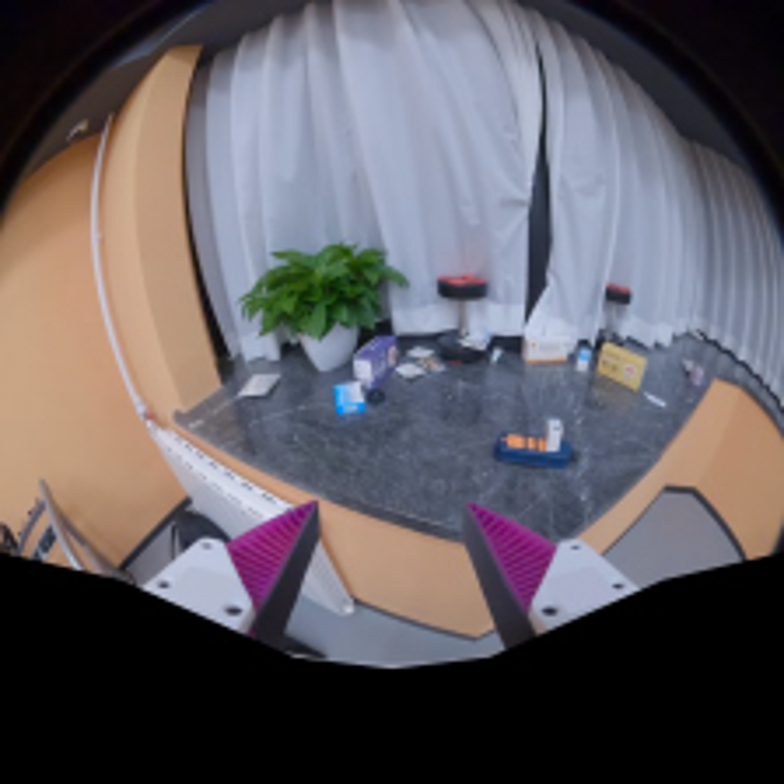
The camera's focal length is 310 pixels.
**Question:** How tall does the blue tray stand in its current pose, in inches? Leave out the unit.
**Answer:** 1.5

